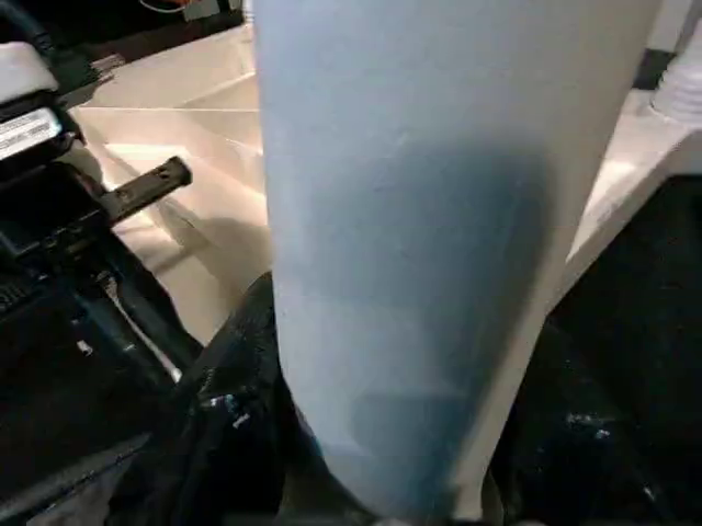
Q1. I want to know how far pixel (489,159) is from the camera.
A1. 1.8 in

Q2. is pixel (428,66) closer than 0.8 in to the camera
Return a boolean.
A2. false

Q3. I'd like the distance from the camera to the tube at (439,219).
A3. 1.9 in

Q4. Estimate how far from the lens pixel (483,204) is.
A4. 1.9 in

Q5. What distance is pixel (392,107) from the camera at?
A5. 1.7 in

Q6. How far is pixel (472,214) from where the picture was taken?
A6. 1.9 in

